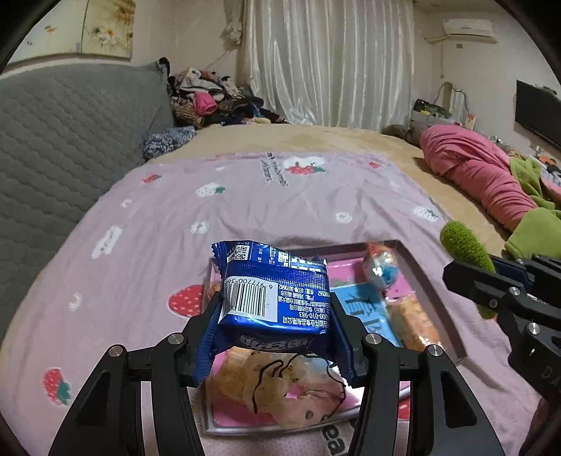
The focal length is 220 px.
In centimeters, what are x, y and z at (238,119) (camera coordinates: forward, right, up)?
(144.3, -29.0, 91.6)

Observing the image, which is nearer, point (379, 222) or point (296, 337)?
point (296, 337)

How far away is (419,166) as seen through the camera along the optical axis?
0.758 m

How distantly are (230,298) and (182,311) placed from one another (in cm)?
20.3

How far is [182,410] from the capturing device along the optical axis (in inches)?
1.65

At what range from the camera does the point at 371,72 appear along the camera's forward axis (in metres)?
1.836

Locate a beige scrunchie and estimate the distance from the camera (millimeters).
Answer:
[281, 382], 151 millimeters

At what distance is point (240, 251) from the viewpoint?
11.2 cm

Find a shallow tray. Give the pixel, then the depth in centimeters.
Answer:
(424, 281), 26.3 centimeters

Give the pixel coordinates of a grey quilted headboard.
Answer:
(70, 140)

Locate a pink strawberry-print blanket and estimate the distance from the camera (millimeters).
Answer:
(245, 210), 419 millimeters

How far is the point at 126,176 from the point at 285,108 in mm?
1896

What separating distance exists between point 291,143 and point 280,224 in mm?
633

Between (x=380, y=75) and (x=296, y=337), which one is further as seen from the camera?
(x=380, y=75)

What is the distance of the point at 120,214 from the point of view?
41.0 cm

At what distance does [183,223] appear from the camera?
0.387m

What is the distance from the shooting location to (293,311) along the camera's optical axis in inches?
3.64

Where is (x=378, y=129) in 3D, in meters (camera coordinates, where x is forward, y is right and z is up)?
(2.320, 1.311, 1.434)

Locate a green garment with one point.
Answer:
(536,231)

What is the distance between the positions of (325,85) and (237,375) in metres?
2.584

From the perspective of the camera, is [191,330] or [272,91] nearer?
[191,330]

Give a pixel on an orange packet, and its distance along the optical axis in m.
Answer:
(413,319), 0.212 m

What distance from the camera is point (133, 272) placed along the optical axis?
291mm
